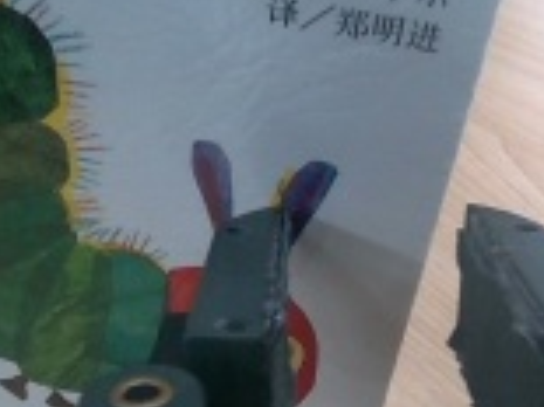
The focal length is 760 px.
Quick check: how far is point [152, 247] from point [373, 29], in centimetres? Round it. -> 5 centimetres
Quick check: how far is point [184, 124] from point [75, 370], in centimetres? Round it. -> 6 centimetres
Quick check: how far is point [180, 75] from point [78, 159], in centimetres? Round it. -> 2 centimetres
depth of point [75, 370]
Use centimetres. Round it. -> Around 13 centimetres.
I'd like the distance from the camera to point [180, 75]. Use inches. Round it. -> 4 inches.
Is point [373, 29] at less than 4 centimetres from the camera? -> No.
